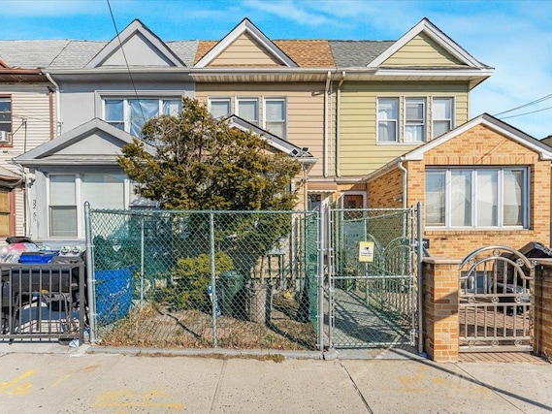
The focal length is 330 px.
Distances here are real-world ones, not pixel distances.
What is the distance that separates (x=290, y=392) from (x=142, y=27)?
1145 centimetres

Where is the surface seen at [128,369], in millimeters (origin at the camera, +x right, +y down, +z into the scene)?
(-1805, 1992, 3956)

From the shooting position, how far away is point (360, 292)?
7.90 m

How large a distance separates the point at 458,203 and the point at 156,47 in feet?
33.5

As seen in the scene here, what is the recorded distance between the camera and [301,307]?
5802mm

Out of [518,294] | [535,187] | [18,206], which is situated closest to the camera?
[518,294]

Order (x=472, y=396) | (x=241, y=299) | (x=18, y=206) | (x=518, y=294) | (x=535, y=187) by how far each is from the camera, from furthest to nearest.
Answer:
(x=18, y=206) → (x=535, y=187) → (x=241, y=299) → (x=518, y=294) → (x=472, y=396)

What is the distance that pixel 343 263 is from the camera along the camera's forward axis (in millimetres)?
8780

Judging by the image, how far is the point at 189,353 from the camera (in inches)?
171

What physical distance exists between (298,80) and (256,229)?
6.47 m

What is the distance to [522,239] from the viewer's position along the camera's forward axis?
28.3ft

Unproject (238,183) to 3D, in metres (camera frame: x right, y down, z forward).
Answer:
(-0.70, -0.43, 6.00)

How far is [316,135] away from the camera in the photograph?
10.9 m

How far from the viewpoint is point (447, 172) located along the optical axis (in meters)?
8.77

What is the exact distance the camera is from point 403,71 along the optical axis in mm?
10610

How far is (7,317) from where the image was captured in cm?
477

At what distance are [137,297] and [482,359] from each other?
17.9 ft

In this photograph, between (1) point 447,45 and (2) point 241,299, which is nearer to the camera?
(2) point 241,299

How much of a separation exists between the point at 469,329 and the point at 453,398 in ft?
7.09

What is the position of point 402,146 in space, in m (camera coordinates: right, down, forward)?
(4.16, -1.99, 10.99)

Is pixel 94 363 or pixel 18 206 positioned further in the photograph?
pixel 18 206

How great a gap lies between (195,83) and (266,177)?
6.00m

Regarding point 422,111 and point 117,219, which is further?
point 422,111
